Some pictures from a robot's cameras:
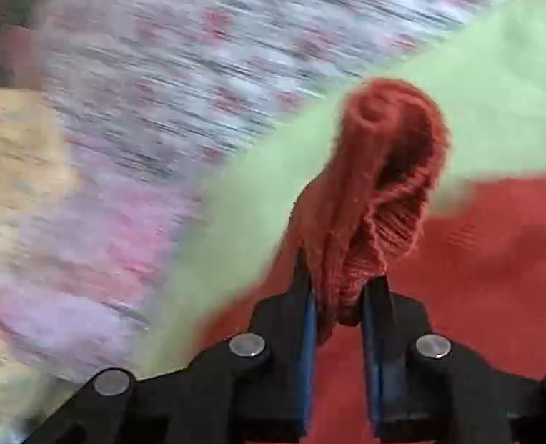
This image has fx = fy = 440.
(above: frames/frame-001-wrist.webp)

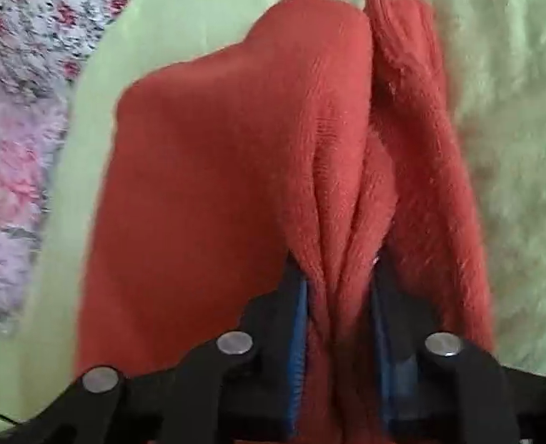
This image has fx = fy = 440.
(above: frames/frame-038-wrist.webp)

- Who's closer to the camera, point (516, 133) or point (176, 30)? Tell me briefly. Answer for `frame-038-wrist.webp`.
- That's point (516, 133).
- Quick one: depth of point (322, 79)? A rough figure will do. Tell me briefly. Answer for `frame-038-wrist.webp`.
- That's 12cm.
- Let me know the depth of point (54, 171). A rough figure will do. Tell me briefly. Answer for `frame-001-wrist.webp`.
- Roughly 70cm from the viewpoint.
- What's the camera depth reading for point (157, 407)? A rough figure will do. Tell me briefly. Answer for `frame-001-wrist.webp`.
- 8cm from the camera.
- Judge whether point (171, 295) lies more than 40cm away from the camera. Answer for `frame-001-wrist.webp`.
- Yes
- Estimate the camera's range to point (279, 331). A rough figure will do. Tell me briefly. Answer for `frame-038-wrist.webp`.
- 9cm or so.
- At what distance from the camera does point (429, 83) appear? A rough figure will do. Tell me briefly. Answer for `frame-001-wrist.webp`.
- 39cm.
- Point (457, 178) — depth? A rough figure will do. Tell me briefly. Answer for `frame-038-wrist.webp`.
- Roughly 11cm.
